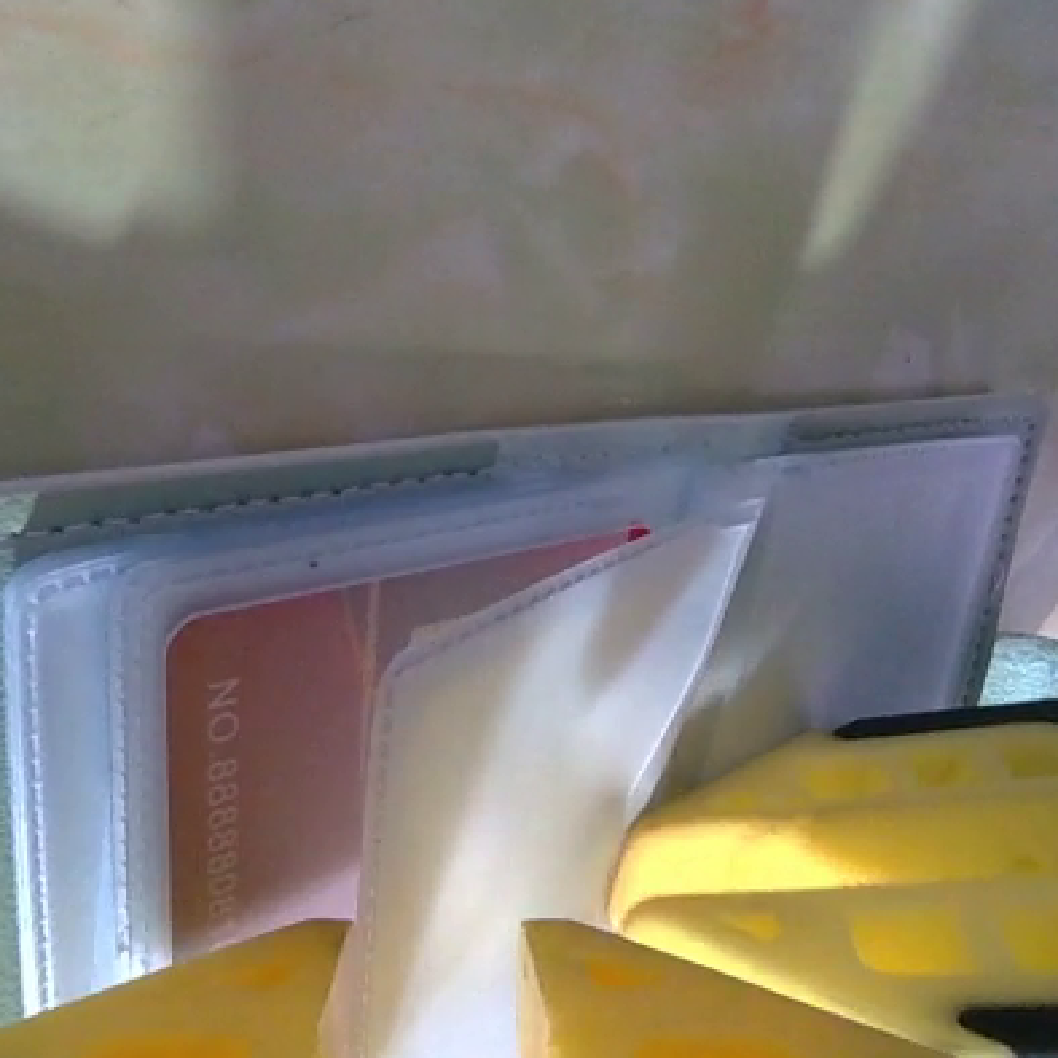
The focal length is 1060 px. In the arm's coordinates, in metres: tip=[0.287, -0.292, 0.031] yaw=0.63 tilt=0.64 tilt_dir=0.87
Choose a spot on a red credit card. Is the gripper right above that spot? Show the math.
Red credit card: pixel (248, 739)
Spot straight below the gripper: (385, 858)
Offset right in the picture ≈ -0.013 m
Offset up in the picture ≈ 0.017 m
Picture right, in the arm's axes = (cos(yaw), sin(yaw)) = (cos(0.63), sin(0.63)) = (0.808, 0.589)
Picture up, in the arm's axes = (-sin(yaw), cos(yaw)) = (-0.589, 0.808)
Move = offset right × picture right + offset up × picture up = -0.013 × (0.808, 0.589) + 0.017 × (-0.589, 0.808) = (-0.021, 0.006) m
Target = tip + move = (0.287, -0.292) + (-0.021, 0.006) = (0.266, -0.286) m
Distance to move = √((-0.021)² + 0.006²) = 0.022 m
Lined up (within 0.02 m)? 0.022 ≥ 0.02, so no
